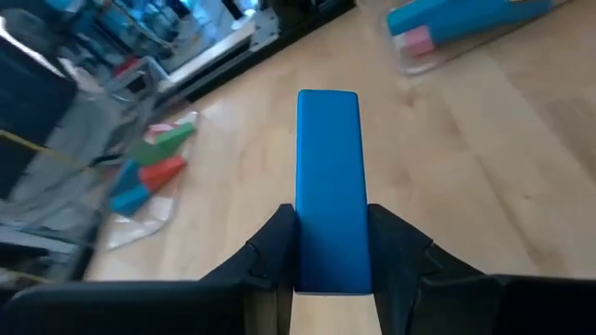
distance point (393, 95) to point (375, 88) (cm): 2.6
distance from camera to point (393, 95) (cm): 29.5
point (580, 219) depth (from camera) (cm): 16.7
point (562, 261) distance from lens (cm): 16.1
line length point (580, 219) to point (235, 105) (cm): 40.9
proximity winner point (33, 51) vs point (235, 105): point (235, 105)
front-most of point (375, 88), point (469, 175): point (469, 175)
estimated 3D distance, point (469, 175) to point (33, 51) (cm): 481.2
